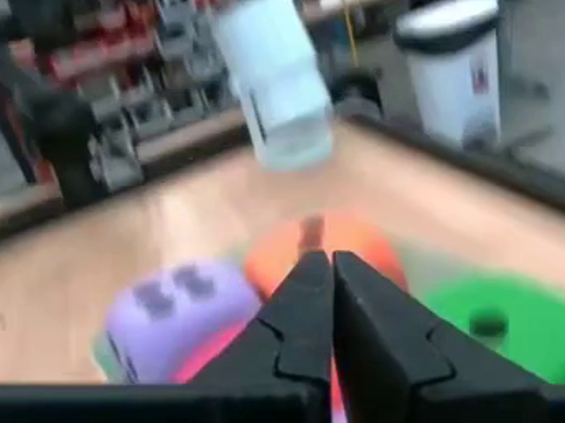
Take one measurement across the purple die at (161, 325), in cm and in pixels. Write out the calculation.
Real size ≈ 8.2 cm
Edge pixels: (117, 357), (239, 272)
Apparent size = sqrt((239 - 117)^2 + (357 - 272)^2) = 149 px
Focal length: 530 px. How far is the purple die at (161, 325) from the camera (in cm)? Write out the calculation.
Depth = focal length * real size / apparent size = 530 * 8.2 / 149 = 29.2 cm
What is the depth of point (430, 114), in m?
2.389
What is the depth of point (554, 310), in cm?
22.7
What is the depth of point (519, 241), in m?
0.403
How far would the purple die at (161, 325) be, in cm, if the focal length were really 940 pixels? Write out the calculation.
Depth = focal length * real size / apparent size = 940 * 8.2 / 149 = 51.7 cm
